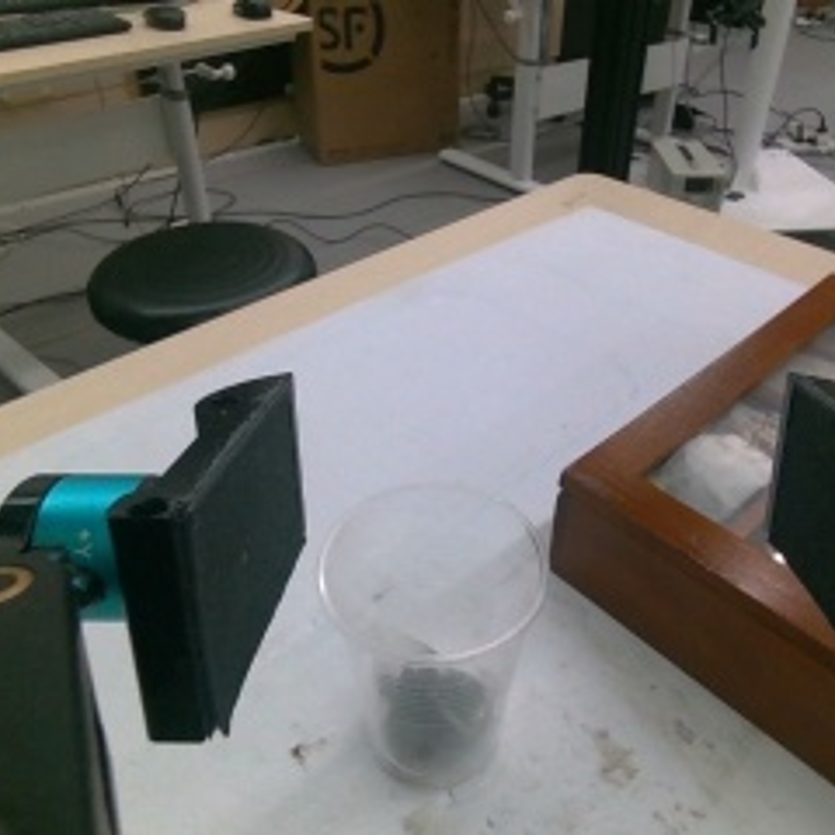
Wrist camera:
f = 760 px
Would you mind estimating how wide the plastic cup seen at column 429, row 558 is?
roughly 0.05 metres

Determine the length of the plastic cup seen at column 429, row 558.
roughly 0.10 metres

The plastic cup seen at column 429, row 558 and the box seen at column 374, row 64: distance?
roughly 2.49 metres

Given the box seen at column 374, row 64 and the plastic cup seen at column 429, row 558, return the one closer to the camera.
the plastic cup

